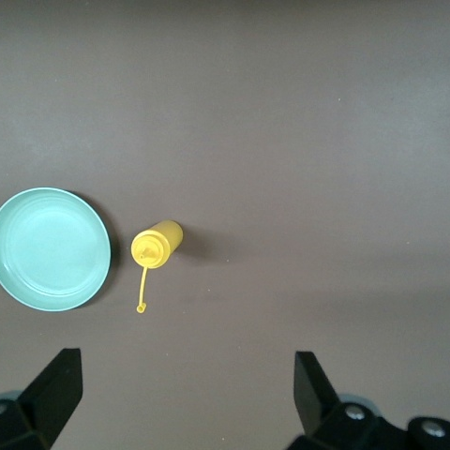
Question: State the gripper-frame displacement from the fingertips to the yellow bottle at <153, 246>.
Answer: left by 6.0 centimetres, up by 0.5 centimetres, forward by 27.1 centimetres

